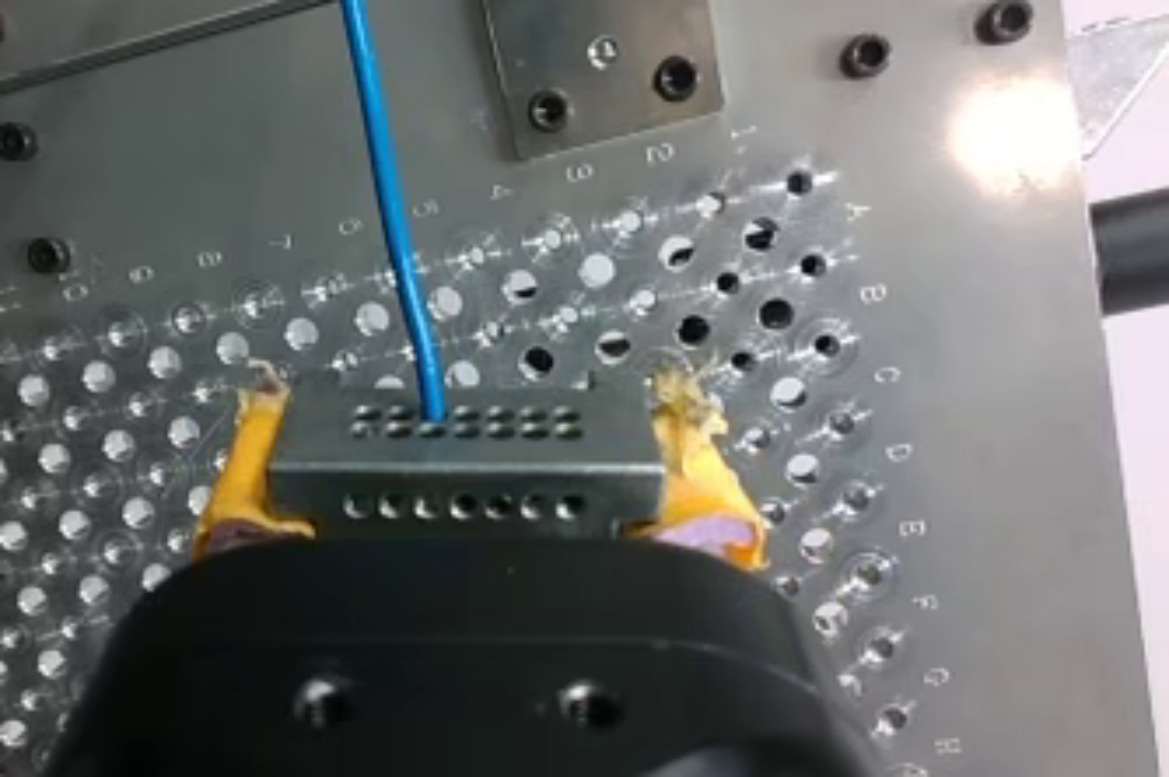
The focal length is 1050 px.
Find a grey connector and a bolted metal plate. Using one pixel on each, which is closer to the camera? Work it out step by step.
Grey connector: at (460, 470), depth ≈ 10.9 cm
Bolted metal plate: at (589, 33), depth ≈ 25.2 cm
Depths: 10.9 < 25.2
Closer: grey connector
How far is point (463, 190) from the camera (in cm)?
26.8
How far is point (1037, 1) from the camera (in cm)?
23.9
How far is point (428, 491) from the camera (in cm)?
11.0
